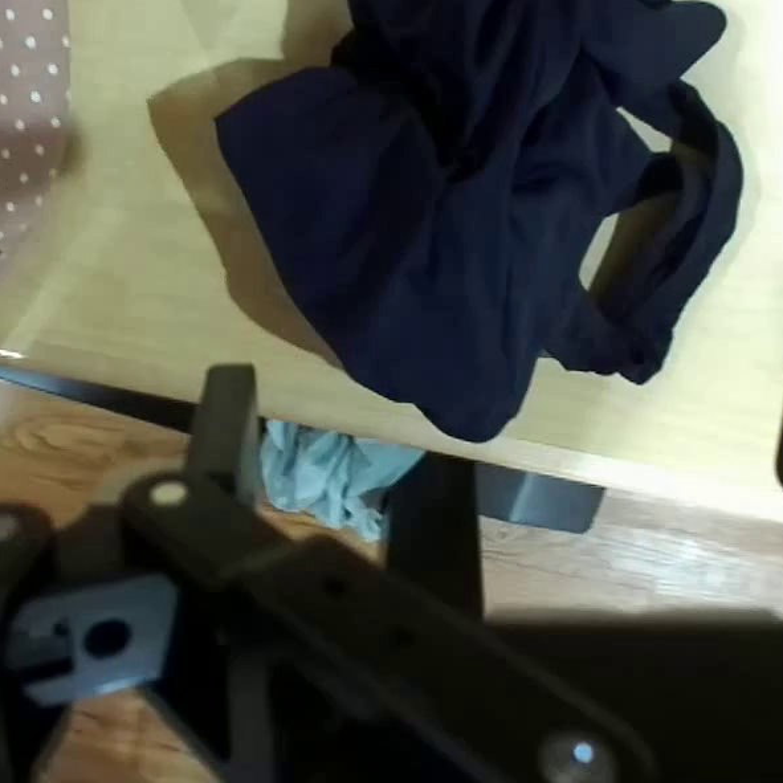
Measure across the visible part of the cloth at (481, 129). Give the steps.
Real size ≈ 21.6 cm
Opposite edges: (333, 56), (721, 248)
Size in pixels = √((721 - 333)² + (248 - 56)²) = 433 px
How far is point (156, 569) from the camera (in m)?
0.109
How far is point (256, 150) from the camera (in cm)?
43.3
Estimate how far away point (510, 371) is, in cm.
43.4
